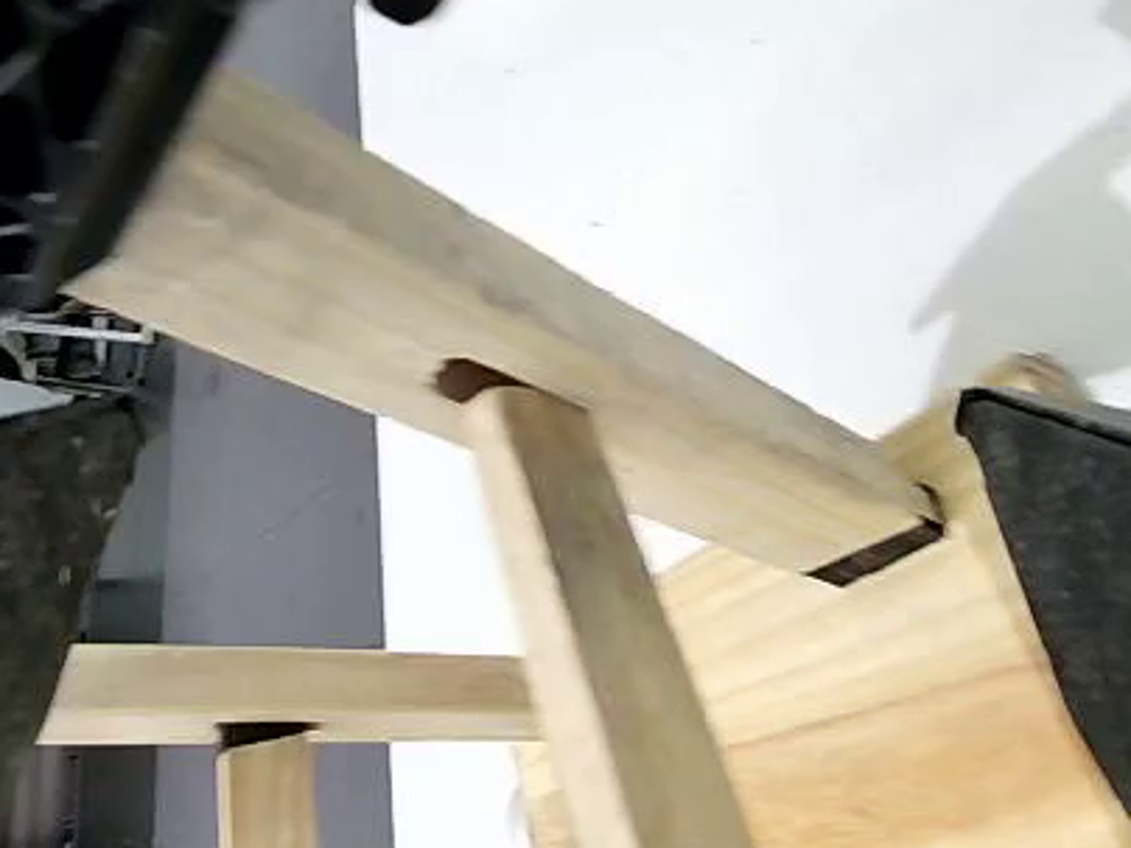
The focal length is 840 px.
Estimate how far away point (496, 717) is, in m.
0.225
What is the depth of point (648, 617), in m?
0.123
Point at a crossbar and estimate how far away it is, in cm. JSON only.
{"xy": [592, 731], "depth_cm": 10.8}
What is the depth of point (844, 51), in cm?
28.1
